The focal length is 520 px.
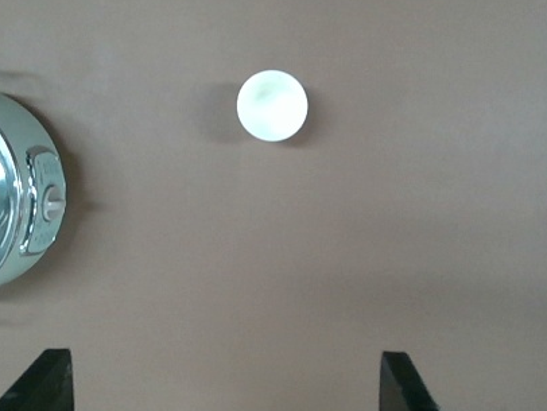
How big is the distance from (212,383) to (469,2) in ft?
1.925

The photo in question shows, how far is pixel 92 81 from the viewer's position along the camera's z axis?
64.3 cm

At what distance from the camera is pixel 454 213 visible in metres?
0.674

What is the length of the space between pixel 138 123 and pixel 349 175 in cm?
27.5

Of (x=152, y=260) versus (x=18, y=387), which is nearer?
(x=18, y=387)

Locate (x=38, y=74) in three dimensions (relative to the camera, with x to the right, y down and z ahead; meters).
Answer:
(-0.296, -0.165, 0.640)

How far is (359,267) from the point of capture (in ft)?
2.221

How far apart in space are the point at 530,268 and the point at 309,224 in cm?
29.2

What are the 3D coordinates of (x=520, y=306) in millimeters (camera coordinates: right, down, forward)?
(320, 130, 689)

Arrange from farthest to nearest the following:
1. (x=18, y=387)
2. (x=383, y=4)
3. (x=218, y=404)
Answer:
(x=218, y=404) → (x=383, y=4) → (x=18, y=387)

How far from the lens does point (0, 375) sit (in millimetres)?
676

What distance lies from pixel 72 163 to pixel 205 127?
17.6 cm

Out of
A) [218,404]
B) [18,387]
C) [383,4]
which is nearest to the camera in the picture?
[18,387]

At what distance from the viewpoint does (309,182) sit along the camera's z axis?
0.665 metres

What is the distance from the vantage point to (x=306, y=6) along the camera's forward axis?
64.3cm

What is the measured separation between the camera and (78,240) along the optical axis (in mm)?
662

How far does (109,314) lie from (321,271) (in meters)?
0.278

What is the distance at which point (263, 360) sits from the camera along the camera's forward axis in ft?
2.246

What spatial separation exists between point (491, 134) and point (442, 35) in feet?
0.456

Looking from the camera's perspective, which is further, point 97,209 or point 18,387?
point 97,209

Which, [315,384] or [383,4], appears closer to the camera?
[383,4]

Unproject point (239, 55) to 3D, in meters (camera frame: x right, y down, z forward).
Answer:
(-0.043, -0.188, 0.647)

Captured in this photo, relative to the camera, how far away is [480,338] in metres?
0.691
